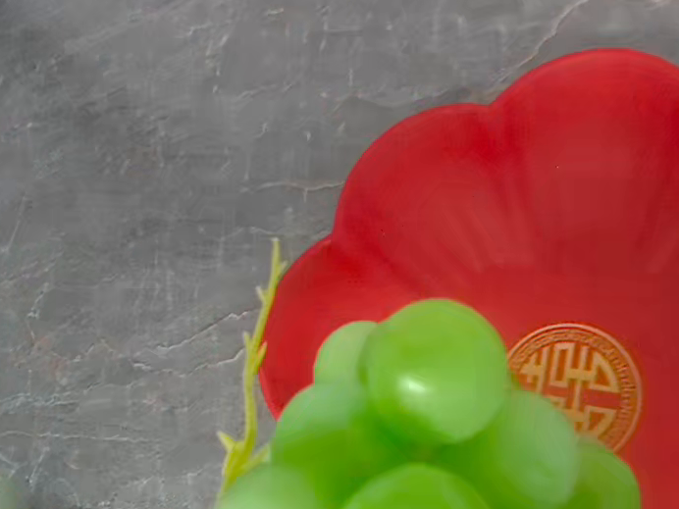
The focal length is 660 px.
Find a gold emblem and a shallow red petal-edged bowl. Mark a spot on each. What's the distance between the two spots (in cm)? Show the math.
Gold emblem: pixel (570, 362), depth ≈ 29.2 cm
Shallow red petal-edged bowl: pixel (675, 235), depth ≈ 28.4 cm
Offset across the image ≈ 6.7 cm
Depth offset = 29.2 - 28.4 = 0.8 cm
Straight-line distance = sqrt(offset across the image^2 + depth offset^2) = sqrt(6.7^2 + 0.8^2) = 6.7 cm
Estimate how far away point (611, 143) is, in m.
0.286
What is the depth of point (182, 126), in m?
0.433
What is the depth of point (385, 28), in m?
0.396
